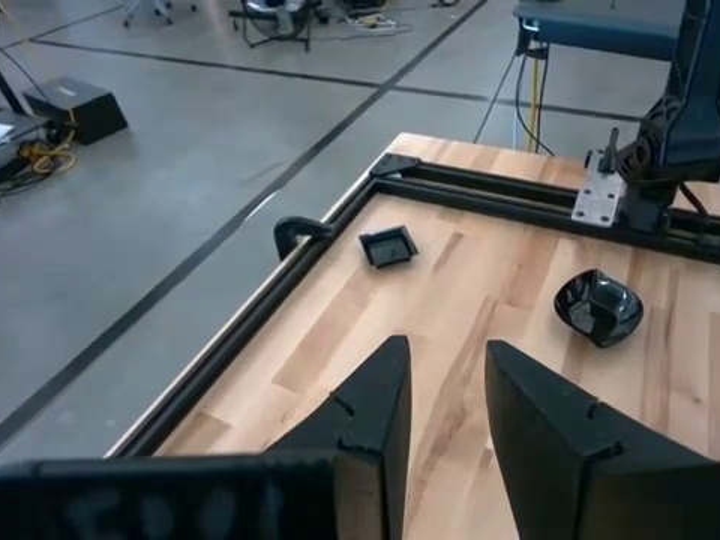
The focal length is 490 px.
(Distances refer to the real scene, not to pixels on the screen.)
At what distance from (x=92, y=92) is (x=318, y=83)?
4.434ft

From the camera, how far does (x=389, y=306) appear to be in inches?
21.73

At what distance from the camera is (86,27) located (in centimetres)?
470.3

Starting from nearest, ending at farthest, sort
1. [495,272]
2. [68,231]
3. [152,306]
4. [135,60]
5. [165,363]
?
[495,272]
[165,363]
[152,306]
[68,231]
[135,60]

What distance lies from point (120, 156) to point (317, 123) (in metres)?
1.11

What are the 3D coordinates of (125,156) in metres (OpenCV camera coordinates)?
(-1.307, -0.635, 2.858)

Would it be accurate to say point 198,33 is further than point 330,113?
Yes

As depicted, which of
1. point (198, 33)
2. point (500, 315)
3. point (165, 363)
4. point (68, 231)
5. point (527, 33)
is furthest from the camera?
point (198, 33)

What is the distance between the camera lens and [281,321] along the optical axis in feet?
1.82

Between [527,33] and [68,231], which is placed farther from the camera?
[68,231]

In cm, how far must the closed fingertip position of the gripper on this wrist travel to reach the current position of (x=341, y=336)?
42.7

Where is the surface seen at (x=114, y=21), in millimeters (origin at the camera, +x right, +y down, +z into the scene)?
(-2270, -2316, 4755)

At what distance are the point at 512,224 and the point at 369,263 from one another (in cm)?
19.9

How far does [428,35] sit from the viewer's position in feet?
12.44

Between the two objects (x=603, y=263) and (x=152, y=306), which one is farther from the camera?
(x=152, y=306)

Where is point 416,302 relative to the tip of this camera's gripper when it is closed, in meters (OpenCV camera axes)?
(0.044, 0.017, 0.445)

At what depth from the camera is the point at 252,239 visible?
214.4 cm

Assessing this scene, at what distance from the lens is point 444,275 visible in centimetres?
57.8

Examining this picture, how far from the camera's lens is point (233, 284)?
1.94 m

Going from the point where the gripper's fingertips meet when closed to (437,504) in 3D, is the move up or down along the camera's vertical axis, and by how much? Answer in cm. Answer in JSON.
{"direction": "down", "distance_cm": 17.0}

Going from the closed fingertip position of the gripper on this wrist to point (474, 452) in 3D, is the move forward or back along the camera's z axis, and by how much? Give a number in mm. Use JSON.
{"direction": "forward", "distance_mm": 304}

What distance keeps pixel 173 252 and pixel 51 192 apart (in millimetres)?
988

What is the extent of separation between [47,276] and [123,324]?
53.9 centimetres

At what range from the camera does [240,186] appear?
2.48m

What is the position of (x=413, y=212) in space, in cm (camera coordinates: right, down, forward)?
(7.6, -8.0, 67.6)

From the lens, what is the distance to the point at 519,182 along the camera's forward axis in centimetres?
67.6

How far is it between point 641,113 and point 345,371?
2756 mm
